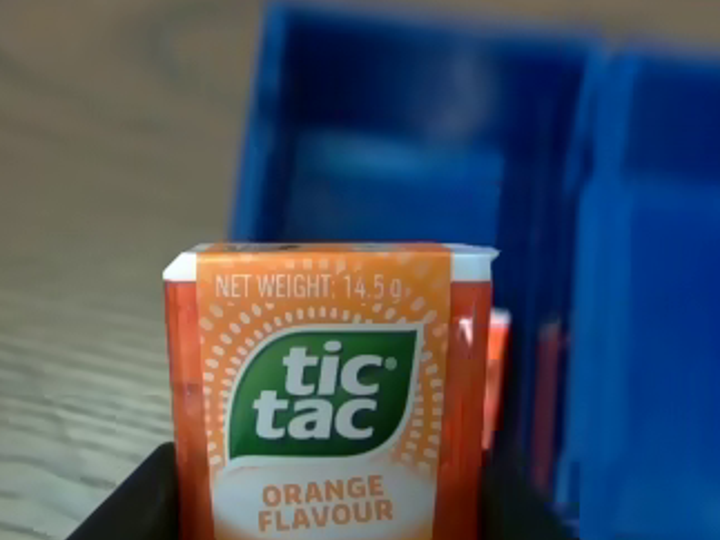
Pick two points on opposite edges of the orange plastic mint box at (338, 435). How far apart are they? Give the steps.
Physical span ≈ 3.2 cm
Endpoints: (177, 435), (480, 435)
Span in pixels = 480 - 177 = 303 px
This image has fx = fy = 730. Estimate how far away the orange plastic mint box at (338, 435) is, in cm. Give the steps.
Distance from the camera = focal length × physical span / span in pixels = 730 × 3.2 / 303 = 7.7 cm
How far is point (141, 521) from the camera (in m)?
0.076
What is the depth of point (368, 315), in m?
0.074
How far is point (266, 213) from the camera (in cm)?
20.8
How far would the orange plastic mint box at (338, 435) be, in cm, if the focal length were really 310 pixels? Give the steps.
Distance from the camera = focal length × physical span / span in pixels = 310 × 3.2 / 303 = 3.3 cm
